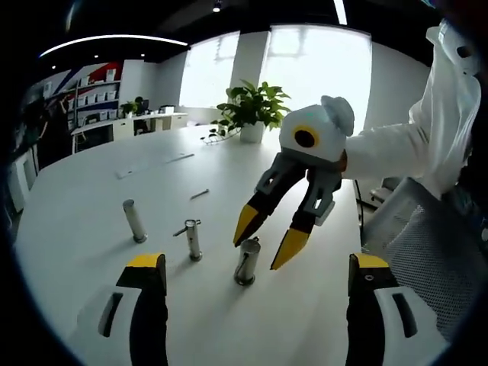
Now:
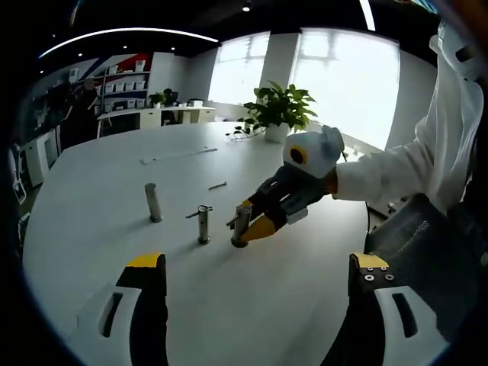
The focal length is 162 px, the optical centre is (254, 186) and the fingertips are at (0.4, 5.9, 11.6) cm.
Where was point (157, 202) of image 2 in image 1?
[139, 220]
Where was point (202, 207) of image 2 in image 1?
[189, 222]
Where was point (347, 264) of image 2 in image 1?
[347, 263]
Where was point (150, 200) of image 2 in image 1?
[131, 219]
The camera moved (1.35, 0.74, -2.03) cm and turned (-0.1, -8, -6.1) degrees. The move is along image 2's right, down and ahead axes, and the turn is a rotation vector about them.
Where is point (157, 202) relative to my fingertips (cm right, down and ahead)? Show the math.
Same point in image 1: (139, 220)
Lens distortion: too large to triangulate
Estimated depth ≈ 22.6 cm
Right of the camera ≈ -15.4 cm
Down from the camera ≈ 2.6 cm
From the fingertips = (right, down, depth) - fingertips = (-15.4, 2.6, 22.6) - (0.4, 5.9, 11.6) = (-15.8, -3.3, 11.0) cm
Between the fingers? no
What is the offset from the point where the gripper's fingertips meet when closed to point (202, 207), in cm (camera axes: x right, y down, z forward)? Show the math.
Same point in image 1: (189, 222)
Lens distortion: small
Corrected for the turn = (189, 222) rotated by (0.1, 8, 6.1) degrees = (211, 214)
Shift in x = 211 - 202 = 9 px, too small to triangulate
Estimated depth ≈ 20.0 cm
Right of the camera ≈ -6.6 cm
Down from the camera ≈ 2.7 cm
From the fingertips = (right, down, depth) - fingertips = (-6.6, 2.7, 20.0) - (0.4, 5.9, 11.6) = (-7.0, -3.2, 8.4) cm
Between the fingers? no
